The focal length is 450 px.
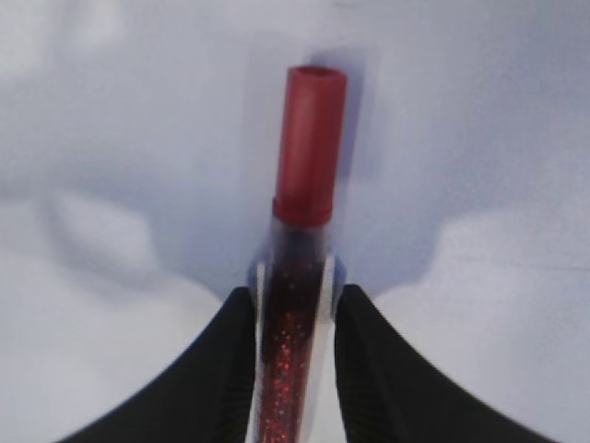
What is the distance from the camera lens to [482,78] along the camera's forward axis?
3.73 inches

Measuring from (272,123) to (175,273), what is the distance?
0.050 meters

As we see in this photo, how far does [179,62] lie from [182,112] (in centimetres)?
1.1

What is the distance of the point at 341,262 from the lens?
0.386 feet

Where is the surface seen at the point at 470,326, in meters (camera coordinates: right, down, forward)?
(0.048, 0.034, 0.125)

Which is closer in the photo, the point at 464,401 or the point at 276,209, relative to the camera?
the point at 464,401

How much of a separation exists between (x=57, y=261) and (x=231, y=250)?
4.8 centimetres

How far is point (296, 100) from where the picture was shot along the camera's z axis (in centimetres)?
8.9

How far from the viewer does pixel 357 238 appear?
4.49 inches

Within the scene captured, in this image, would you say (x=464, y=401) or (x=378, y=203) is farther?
(x=378, y=203)

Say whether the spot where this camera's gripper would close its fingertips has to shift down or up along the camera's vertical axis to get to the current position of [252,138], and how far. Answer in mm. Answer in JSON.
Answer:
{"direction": "up", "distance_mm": 40}

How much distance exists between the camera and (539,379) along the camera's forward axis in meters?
0.132

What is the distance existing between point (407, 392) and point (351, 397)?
1.15 inches

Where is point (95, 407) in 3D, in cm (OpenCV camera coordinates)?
(-6.6, 6.6, 14.9)

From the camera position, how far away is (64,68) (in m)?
0.099

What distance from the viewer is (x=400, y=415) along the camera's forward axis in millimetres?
65

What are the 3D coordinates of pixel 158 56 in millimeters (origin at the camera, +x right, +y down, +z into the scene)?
(-29, -31, 97)

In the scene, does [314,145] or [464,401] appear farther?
[314,145]

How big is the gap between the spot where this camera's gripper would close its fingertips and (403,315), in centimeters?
3.1

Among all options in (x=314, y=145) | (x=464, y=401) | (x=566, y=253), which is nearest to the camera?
(x=464, y=401)

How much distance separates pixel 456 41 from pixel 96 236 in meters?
0.098

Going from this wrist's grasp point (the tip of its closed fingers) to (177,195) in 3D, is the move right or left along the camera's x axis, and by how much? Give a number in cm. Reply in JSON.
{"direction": "left", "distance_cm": 2.8}

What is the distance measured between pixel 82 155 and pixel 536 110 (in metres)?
0.103

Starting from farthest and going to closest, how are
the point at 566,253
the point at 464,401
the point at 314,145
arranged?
the point at 566,253 > the point at 314,145 > the point at 464,401

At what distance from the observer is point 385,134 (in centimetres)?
10.1

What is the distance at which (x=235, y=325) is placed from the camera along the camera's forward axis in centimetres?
9.5

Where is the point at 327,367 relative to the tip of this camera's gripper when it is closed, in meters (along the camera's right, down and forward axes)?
(0.010, 0.023, 0.014)
